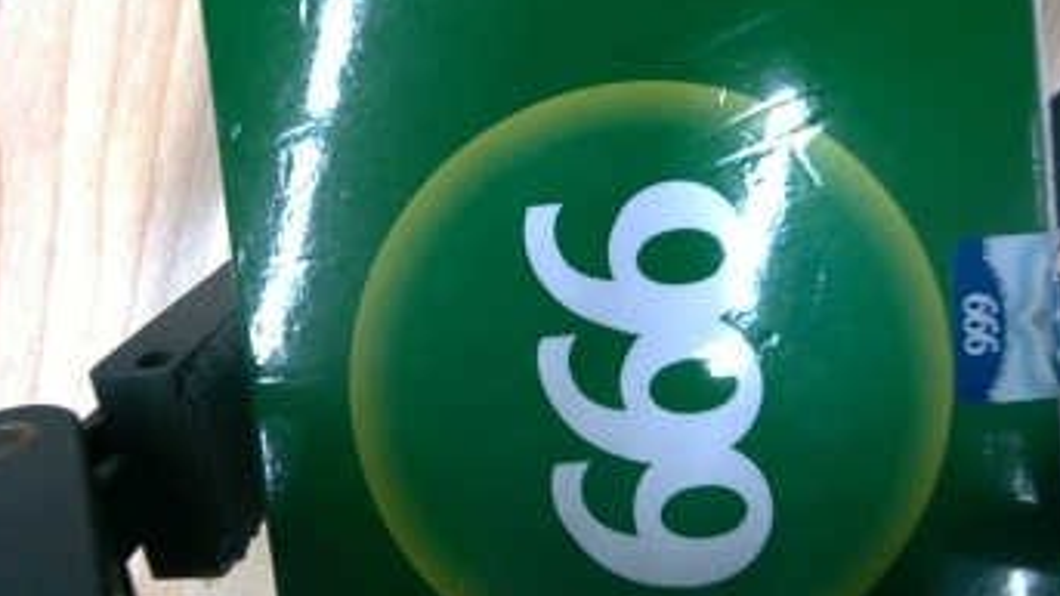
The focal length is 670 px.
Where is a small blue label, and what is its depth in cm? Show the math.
Location: (1005, 270)
Edge pixels: (1005, 236), (1005, 399)
Size in pixels = 399 − 236 = 163 px
True size ≈ 1.4 cm
Depth = focal length × true size / size in pixels = 670 × 1.4 / 163 = 5.8 cm
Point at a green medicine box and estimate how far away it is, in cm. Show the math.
Location: (635, 149)
Edge pixels: (242, 310), (1053, 266)
Size in pixels = √((1053 − 242)² + (310 − 266)²) = 812 px
True size ≈ 7.0 cm
Depth = focal length × true size / size in pixels = 670 × 7.0 / 812 = 5.8 cm
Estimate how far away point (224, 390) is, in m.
0.07
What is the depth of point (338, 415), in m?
0.06
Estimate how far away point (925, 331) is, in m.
0.06
